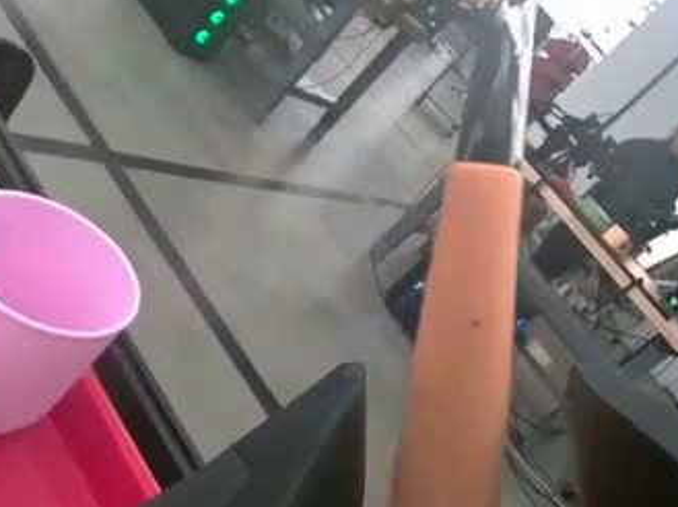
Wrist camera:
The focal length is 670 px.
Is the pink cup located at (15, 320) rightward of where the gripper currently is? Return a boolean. false
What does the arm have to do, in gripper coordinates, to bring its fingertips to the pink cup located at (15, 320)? 16.6 centimeters left, then 5.1 centimeters down, then 14.6 centimeters forward
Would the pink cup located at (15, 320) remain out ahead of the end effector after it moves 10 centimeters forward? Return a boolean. true
